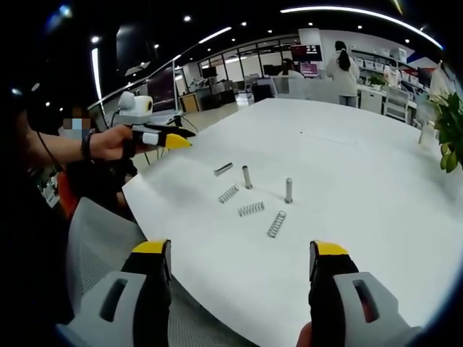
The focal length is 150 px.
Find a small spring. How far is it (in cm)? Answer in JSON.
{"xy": [226, 196], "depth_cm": 34.8}
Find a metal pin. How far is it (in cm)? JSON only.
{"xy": [244, 168], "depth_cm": 32.7}
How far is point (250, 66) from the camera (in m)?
4.750
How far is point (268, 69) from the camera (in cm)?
423.7
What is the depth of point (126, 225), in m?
0.305
